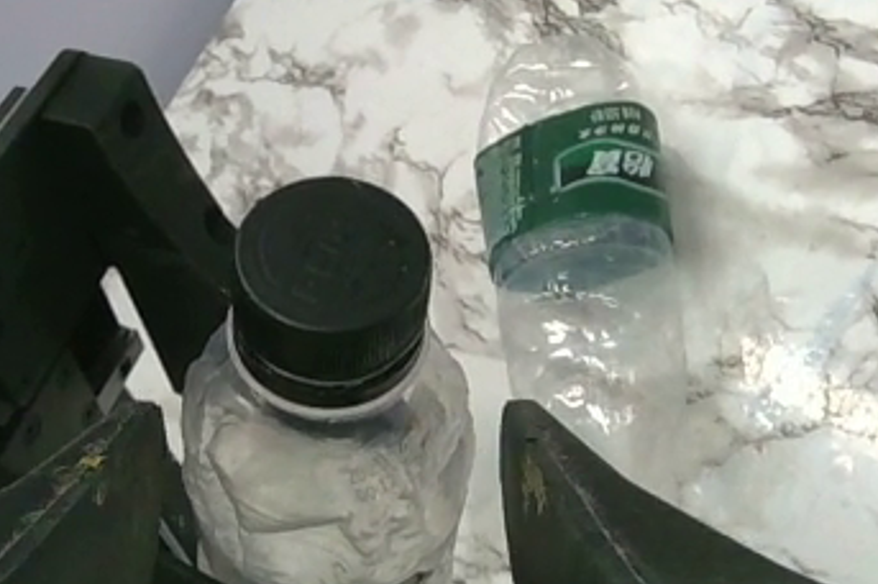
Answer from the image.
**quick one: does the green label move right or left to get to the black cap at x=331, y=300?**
left

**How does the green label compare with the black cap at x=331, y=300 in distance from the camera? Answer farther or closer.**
farther

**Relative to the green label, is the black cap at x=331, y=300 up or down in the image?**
down

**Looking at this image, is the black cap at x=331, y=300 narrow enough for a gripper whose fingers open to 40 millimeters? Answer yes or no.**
Yes.

